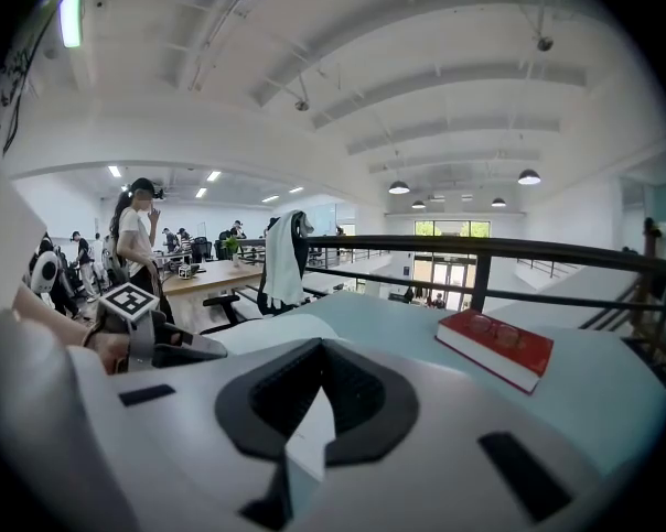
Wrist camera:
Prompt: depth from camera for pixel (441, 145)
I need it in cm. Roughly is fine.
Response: Around 334 cm

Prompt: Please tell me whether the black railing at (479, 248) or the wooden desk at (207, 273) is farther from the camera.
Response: The wooden desk

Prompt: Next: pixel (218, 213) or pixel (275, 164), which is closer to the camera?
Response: Pixel (275, 164)

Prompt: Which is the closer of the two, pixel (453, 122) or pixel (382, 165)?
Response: Pixel (453, 122)

